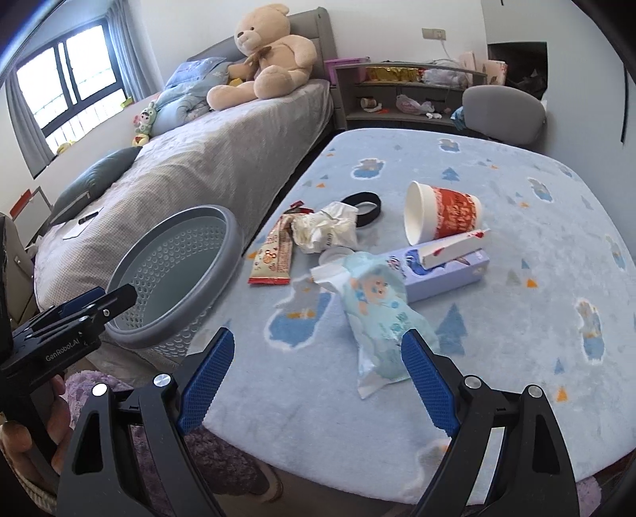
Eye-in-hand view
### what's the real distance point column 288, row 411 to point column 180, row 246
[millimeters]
383 mm

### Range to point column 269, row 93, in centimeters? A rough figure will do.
98 cm

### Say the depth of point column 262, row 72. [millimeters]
903 mm

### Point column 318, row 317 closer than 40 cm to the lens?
Yes

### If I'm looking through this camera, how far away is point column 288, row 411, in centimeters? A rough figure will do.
17 cm

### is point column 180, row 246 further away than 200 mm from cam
Yes

